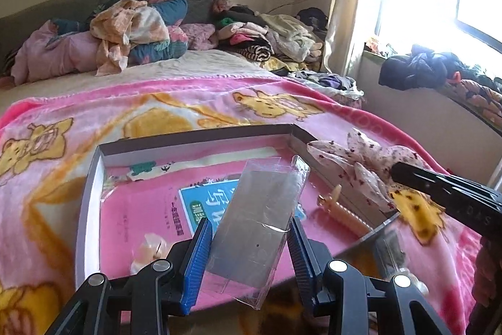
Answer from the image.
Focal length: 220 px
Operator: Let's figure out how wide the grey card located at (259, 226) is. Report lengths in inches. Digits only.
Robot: 1.4
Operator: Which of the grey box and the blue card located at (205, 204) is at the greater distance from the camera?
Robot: blue card
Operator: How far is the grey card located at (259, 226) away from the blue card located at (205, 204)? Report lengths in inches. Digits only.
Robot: 5.0
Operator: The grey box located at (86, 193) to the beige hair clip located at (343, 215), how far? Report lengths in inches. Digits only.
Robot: 10.4
